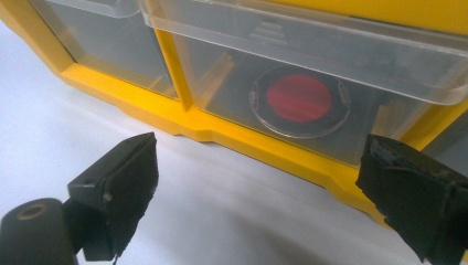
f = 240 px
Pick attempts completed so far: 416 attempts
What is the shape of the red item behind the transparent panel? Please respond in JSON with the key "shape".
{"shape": "round"}

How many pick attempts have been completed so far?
416 attempts

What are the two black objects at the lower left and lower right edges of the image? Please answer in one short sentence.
They appear to be the fingers of the gripper.

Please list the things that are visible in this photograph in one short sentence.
The photograph shows a yellow frame with clear compartments, a round object with a red centre, a pale surface and two dark gripper fingers.

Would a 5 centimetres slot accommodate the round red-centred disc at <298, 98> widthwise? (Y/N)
Y

